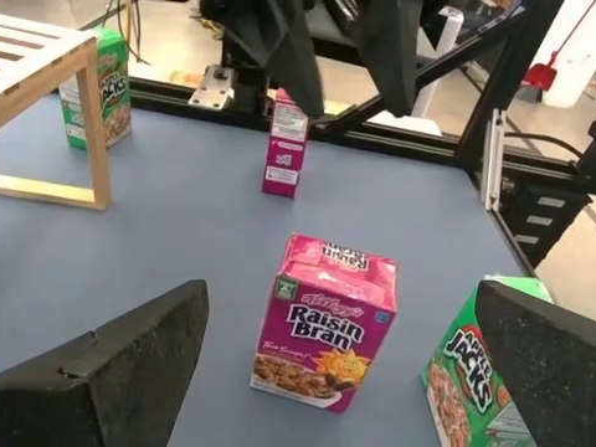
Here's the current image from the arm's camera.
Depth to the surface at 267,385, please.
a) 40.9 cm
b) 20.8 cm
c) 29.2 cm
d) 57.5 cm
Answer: c
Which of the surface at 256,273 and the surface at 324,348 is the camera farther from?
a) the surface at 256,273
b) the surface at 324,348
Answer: a
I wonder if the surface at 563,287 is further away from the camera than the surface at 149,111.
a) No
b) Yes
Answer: b
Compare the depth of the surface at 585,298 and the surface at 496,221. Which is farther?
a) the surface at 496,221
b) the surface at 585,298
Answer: b
